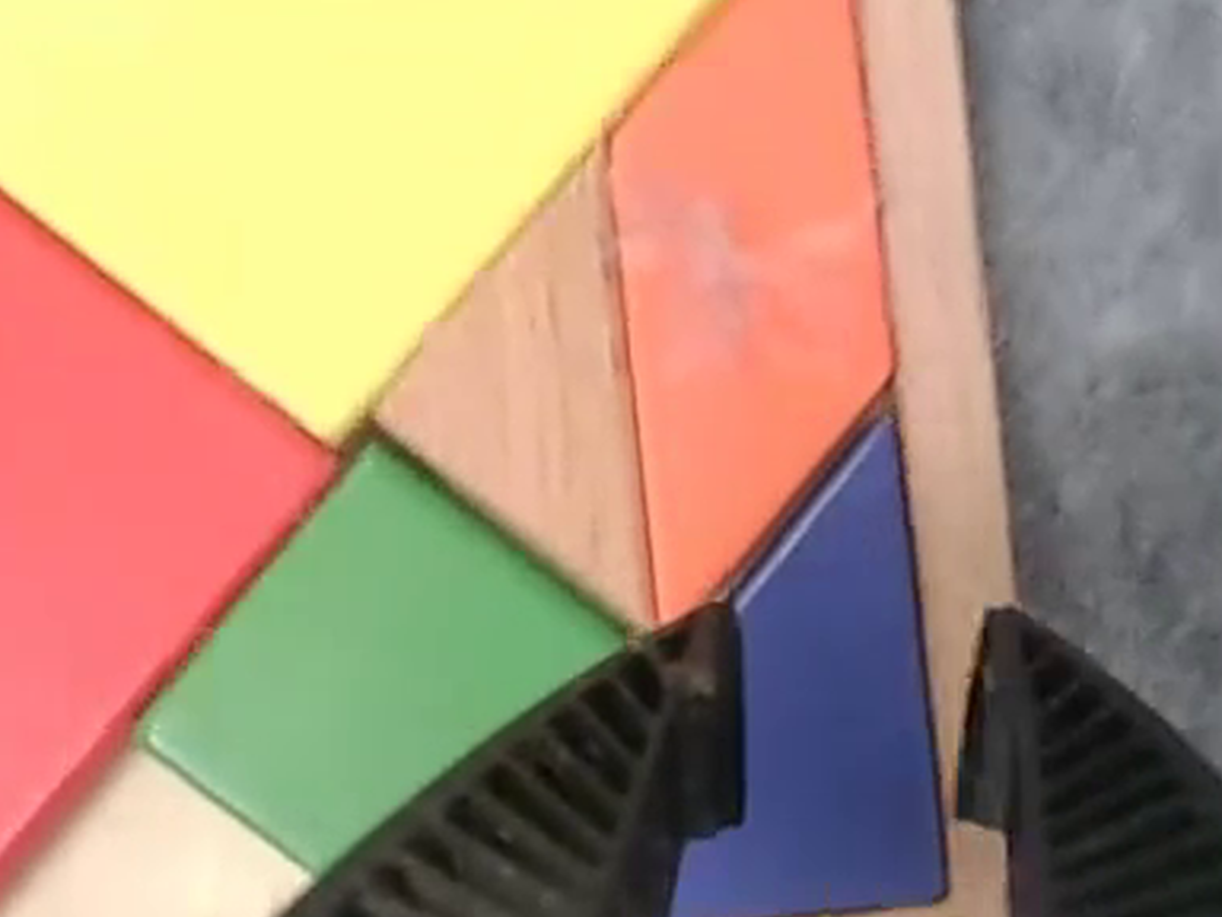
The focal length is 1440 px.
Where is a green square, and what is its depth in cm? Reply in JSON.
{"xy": [373, 663], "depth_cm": 14.2}
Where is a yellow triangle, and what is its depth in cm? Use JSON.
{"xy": [294, 90], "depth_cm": 14.3}
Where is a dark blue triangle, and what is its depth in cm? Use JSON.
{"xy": [838, 759], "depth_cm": 14.8}
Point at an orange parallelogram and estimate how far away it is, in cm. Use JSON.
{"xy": [755, 281], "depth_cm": 14.7}
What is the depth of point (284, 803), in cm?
14.1
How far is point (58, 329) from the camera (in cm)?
13.9
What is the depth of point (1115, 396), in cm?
15.3
